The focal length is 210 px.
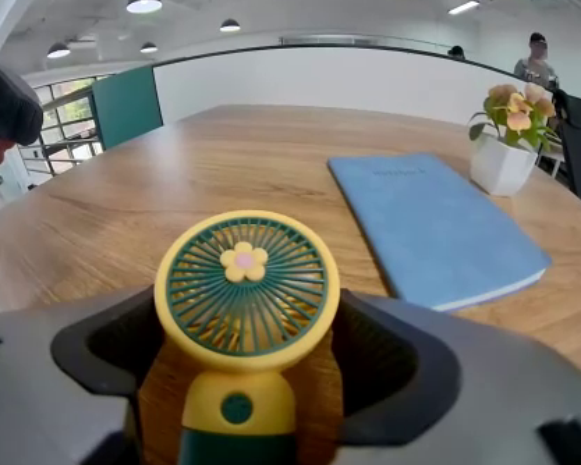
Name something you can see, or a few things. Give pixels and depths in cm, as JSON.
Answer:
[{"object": "fan", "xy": [245, 284], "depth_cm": 10.1}]

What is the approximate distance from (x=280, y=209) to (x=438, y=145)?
1.334 ft

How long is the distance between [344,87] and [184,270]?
80.6cm

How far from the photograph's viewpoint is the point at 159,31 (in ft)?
11.658

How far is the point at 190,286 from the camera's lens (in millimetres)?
98

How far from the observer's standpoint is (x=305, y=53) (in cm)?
58.3

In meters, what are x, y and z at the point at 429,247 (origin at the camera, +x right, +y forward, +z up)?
(0.102, 0.149, -0.014)

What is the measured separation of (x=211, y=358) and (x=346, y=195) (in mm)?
177

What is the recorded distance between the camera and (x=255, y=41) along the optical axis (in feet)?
13.117

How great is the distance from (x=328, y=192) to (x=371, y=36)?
6225 mm

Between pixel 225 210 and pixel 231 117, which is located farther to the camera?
pixel 231 117

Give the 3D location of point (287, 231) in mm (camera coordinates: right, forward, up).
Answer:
(-1, 114, 0)

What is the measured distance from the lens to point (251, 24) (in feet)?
12.030

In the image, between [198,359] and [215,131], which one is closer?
[198,359]

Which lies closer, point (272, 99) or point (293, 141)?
point (293, 141)

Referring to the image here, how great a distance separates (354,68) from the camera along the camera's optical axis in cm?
59.9

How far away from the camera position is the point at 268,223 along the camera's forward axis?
0.381 ft

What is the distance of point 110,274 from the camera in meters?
0.119
